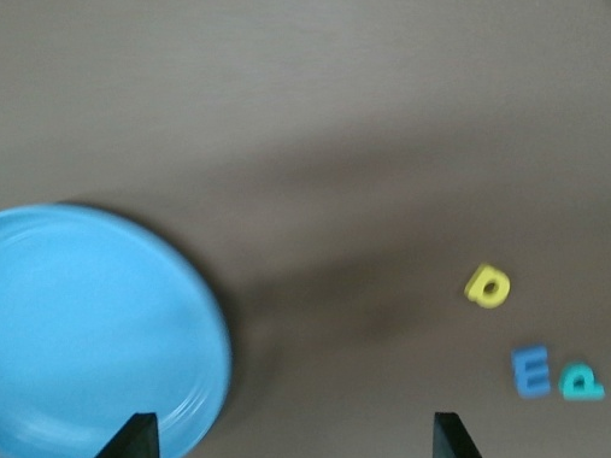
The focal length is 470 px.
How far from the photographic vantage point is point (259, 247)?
0.303 m

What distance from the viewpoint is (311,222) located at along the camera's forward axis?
299 millimetres

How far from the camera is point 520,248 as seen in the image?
303 mm

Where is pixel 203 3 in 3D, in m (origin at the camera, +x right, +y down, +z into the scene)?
(-0.057, -0.127, 0.269)

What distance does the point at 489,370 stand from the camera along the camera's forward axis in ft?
1.069

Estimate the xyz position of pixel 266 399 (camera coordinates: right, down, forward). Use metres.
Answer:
(-0.027, 0.122, 0.331)

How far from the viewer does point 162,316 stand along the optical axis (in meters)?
0.308

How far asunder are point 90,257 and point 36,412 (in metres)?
0.124

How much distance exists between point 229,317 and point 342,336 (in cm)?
7.8

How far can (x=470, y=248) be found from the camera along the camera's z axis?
303 mm

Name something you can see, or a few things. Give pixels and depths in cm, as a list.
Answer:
- blue plate [58,338]: 31.4 cm

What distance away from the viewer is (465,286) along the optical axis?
12.21 inches

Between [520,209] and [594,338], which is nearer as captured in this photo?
[520,209]

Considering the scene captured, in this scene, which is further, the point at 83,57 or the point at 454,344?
the point at 454,344

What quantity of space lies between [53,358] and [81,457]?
0.076 m

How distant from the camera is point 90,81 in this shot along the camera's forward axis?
28.0 centimetres

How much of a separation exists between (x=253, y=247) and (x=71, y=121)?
13.2cm

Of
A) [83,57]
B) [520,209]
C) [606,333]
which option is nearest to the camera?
[83,57]
